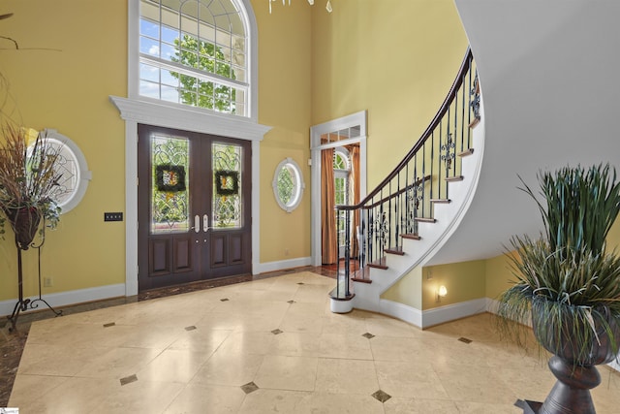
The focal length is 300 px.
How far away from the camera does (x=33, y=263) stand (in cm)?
377

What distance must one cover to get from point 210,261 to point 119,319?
1.82m

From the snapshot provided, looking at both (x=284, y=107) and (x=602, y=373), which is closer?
(x=602, y=373)

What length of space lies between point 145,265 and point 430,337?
4074 mm

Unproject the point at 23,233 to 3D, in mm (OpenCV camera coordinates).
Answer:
(-3200, 292, 3359)

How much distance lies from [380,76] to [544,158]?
11.3 feet

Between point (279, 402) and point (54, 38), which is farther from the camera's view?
point (54, 38)

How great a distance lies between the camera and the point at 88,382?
2.31 metres

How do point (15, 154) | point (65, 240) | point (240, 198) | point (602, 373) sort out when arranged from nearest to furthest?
point (602, 373) < point (15, 154) < point (65, 240) < point (240, 198)

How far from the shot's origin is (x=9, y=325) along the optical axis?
11.0 feet

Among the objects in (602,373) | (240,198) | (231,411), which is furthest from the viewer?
(240,198)

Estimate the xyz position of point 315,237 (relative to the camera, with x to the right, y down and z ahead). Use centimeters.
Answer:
(11, 65, 647)

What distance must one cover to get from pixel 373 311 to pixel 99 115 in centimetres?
456

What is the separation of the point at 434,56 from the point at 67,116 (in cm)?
506

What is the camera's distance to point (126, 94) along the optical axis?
4.39 metres

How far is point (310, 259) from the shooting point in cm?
653

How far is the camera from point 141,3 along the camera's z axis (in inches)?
181

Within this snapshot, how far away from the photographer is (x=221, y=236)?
17.7 ft

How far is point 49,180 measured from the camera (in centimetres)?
367

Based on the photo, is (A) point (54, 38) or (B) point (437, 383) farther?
(A) point (54, 38)

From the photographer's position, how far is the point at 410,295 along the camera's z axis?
3.48m

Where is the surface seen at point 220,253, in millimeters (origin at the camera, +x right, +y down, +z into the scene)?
(-1607, 834, 5391)

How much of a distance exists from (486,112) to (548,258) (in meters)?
1.03
